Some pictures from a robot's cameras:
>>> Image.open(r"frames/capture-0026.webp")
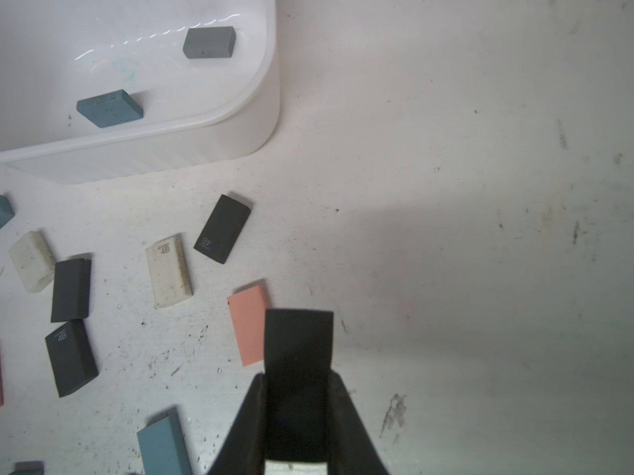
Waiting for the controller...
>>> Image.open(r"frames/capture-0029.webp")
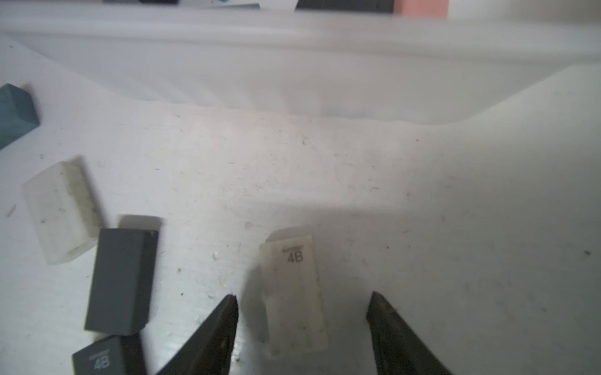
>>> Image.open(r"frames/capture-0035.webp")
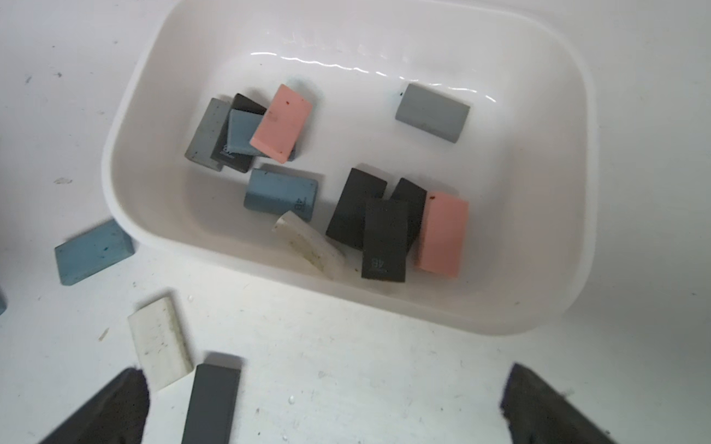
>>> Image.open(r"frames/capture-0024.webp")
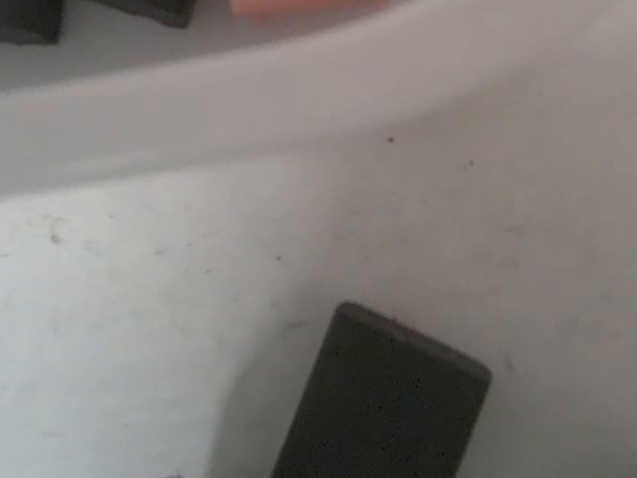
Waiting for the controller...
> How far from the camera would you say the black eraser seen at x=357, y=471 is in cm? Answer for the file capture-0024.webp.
Around 9.9 cm.
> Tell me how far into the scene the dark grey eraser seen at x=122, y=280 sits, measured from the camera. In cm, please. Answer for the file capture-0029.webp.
Around 10.0 cm.
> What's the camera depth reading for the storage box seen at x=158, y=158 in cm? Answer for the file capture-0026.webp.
Around 18.8 cm.
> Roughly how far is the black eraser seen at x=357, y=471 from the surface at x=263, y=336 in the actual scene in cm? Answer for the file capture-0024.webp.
Around 2.5 cm.
